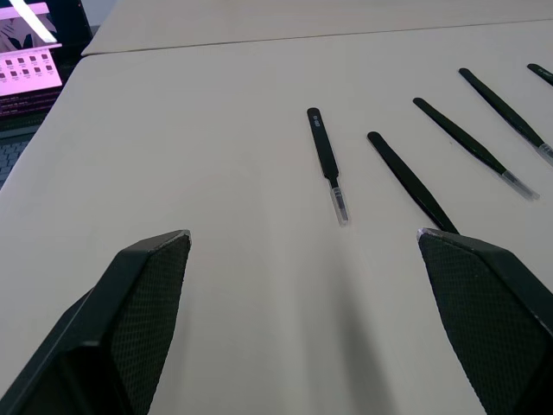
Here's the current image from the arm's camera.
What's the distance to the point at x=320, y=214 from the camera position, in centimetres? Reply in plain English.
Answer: That's 17.4 cm.
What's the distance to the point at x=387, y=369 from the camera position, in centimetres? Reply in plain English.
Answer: That's 12.5 cm.
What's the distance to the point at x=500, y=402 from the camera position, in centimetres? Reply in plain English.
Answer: That's 6.6 cm.
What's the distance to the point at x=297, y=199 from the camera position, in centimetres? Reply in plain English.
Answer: That's 18.1 cm.
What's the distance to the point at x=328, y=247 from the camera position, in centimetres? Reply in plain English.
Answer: That's 16.2 cm.
